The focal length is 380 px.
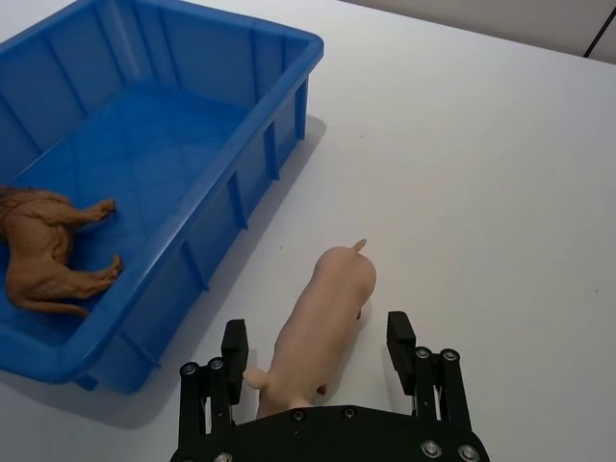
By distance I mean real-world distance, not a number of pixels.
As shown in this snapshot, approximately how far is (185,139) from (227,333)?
0.178 meters

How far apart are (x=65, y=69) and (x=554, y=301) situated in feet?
1.157

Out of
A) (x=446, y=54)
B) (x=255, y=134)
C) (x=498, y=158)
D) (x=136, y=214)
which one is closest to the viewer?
(x=255, y=134)

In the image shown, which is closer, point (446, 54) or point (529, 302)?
point (529, 302)

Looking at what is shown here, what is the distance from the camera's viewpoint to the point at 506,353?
0.662ft

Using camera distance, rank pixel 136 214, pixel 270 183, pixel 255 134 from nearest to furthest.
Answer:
pixel 255 134
pixel 136 214
pixel 270 183

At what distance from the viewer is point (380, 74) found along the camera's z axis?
14.04 inches

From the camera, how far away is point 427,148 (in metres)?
0.297

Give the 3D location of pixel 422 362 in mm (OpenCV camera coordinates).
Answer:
(46, 52, 149)

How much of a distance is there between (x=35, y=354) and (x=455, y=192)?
254mm

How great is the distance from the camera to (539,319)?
0.703 ft

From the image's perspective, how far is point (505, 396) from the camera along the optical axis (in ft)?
0.620

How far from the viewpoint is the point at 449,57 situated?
37.9 centimetres

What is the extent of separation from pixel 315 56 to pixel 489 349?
201mm

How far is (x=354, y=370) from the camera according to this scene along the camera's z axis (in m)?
0.194

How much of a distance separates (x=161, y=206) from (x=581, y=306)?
0.265m

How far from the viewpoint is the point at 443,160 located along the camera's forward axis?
11.43 inches

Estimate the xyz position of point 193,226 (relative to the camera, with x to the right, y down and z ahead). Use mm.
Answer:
(-49, -2, 165)

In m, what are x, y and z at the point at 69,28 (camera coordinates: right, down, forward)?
(-0.161, -0.139, 0.256)

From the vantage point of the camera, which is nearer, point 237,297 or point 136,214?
point 237,297

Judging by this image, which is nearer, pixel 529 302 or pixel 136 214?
pixel 529 302

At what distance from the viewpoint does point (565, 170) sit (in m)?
0.287

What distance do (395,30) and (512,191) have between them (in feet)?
0.781
